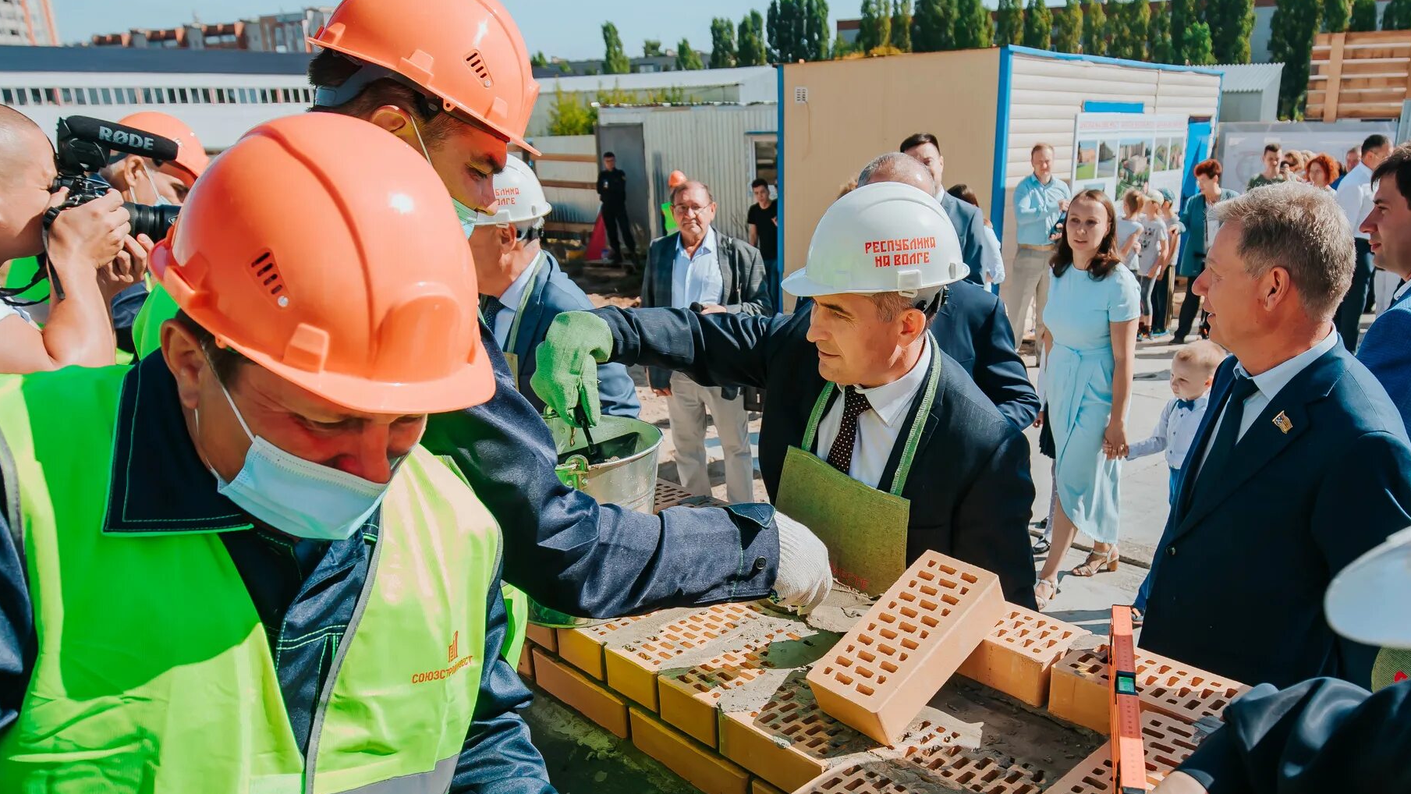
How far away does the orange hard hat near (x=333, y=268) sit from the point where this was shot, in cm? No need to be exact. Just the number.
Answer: 76
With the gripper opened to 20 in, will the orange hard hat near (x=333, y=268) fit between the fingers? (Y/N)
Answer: Y
